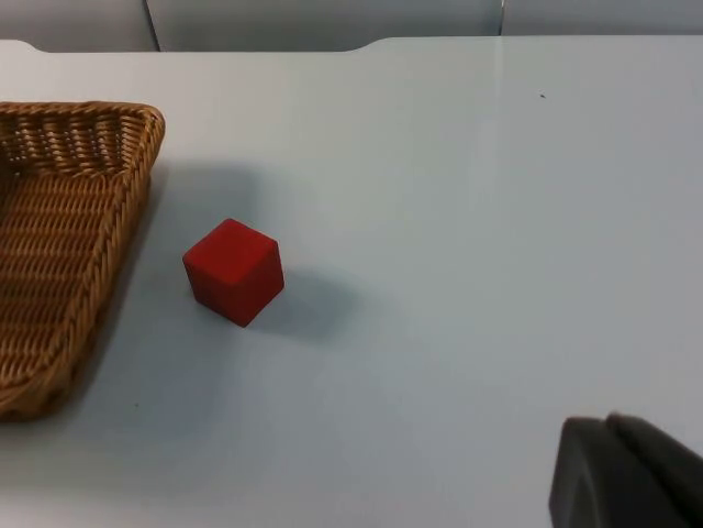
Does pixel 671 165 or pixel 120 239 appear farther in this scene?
pixel 671 165

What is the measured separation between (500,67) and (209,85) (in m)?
0.308

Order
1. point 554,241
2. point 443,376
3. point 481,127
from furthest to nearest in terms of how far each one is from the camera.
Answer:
point 481,127 → point 554,241 → point 443,376

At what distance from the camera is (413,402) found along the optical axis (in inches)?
17.68

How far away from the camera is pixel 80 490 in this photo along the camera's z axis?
41.7 centimetres

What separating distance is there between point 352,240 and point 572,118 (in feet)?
0.871

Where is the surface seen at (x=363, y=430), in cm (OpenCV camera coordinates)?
(0.8, 9.6, 43.6)

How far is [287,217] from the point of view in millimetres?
573

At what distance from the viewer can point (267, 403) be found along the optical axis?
1.485 ft

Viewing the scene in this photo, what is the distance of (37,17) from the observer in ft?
2.652

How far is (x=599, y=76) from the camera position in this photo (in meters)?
0.696

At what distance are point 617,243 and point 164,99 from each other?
1.515ft

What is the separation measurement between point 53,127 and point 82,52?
30.3 centimetres

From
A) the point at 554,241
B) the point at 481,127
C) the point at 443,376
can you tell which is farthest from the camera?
the point at 481,127

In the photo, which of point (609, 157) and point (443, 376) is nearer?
point (443, 376)

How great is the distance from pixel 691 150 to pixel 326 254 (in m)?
0.349

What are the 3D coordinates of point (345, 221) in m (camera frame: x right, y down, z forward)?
(-0.004, -0.052, 0.567)

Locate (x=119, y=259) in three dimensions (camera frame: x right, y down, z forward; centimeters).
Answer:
(-17.3, -1.8, 50.3)

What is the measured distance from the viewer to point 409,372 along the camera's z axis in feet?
1.526

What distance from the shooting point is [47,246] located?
54.9 cm

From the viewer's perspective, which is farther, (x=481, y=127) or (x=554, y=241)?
(x=481, y=127)

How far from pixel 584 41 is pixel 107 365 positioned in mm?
600

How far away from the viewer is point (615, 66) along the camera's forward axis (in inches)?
27.84
